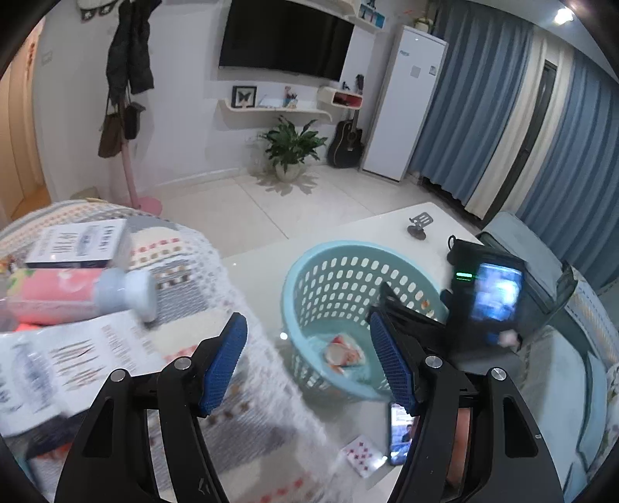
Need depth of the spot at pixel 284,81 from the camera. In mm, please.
About 1478 millimeters.
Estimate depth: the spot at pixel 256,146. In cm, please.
About 176.5 centimeters.
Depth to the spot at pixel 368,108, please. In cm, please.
About 212.5 centimeters.
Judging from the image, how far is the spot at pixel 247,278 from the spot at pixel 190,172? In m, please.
About 1.406 meters.
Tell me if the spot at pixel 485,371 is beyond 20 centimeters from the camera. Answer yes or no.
No.
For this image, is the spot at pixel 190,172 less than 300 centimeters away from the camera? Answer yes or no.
Yes.
